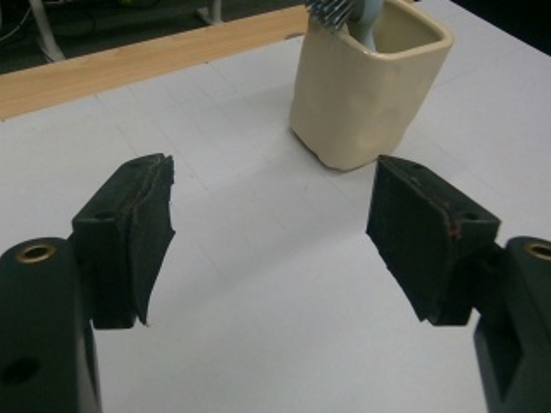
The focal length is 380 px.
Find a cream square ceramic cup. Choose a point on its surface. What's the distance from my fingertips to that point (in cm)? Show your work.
Where the fingertips would meet: at (268, 190), depth: about 10.8 cm
Cream square ceramic cup: at (362, 86), depth: about 24.4 cm
Ahead = object depth - fingertip depth = 24.4 - 10.8 = 13.6 cm
Right of the fingertips: about 6.8 cm
Down from the fingertips: about -7.4 cm
Straight-line distance = sqrt(ahead^2 + right^2 + down^2) = sqrt(13.6^2 + 6.8^2 + (-7.4)^2) = 16.9 cm
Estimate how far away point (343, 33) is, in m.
0.24
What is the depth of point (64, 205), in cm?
26.8
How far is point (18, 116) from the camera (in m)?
0.32
